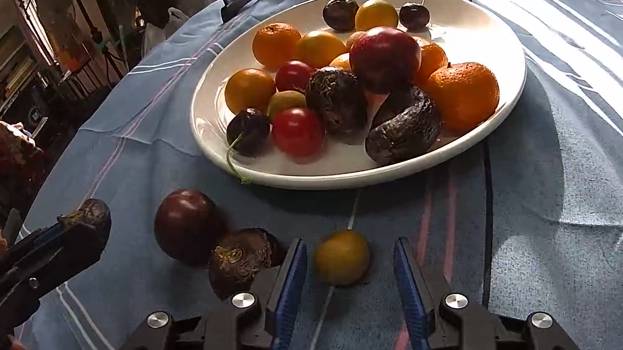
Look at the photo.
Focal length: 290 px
<question>Can you tell whether the small yellow fruit near (342, 257) is broader than 5 cm? Reply YES or NO.</question>
<answer>NO.</answer>
<question>Say how far the plate near (506, 39) is from the blue cloth near (587, 181).</question>
<answer>Approximately 11.8 cm.</answer>
<question>hey which is further back, the plate near (506, 39) or the dark red plum near (186, 224)</question>
<answer>The plate.</answer>
